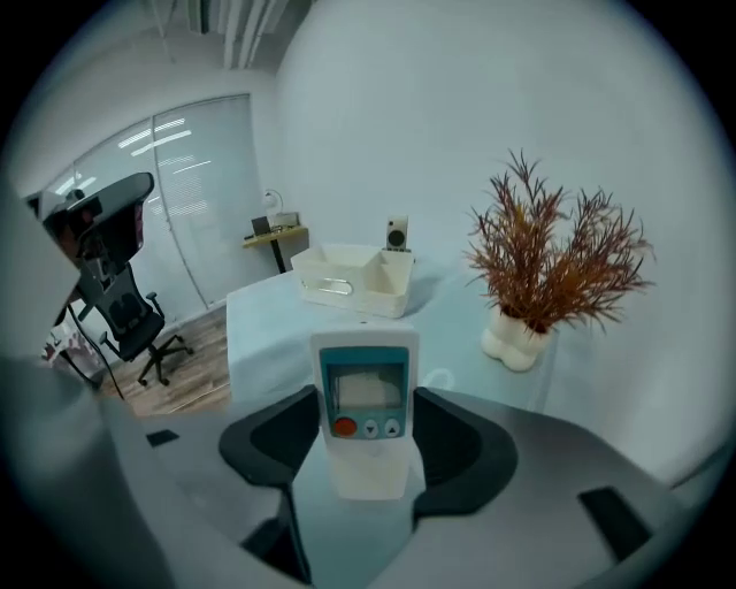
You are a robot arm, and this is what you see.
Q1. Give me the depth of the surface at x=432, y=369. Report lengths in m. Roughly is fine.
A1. 0.23

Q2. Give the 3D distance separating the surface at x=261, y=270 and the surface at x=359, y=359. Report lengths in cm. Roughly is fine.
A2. 231

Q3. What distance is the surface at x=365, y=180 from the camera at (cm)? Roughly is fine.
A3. 67

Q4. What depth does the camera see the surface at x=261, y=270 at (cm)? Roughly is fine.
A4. 194

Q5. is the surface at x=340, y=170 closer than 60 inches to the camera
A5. Yes

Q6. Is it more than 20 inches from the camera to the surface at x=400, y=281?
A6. No

